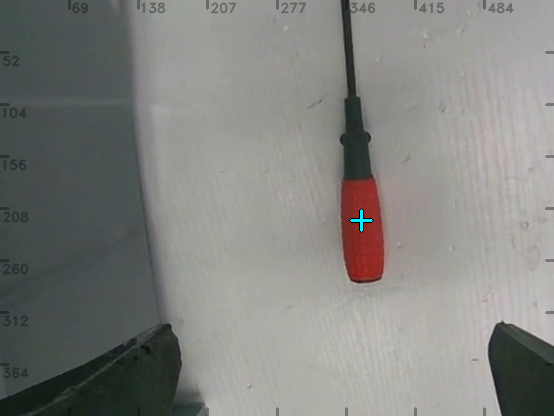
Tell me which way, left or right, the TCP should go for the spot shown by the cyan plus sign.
right
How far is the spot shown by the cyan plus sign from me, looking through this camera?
~29.0 centimeters
